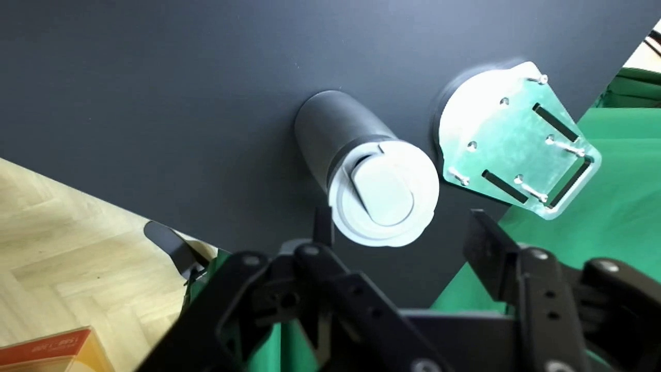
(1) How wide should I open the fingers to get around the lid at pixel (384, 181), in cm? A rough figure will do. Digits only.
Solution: 9
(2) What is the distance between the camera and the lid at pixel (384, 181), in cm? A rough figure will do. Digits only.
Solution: 27
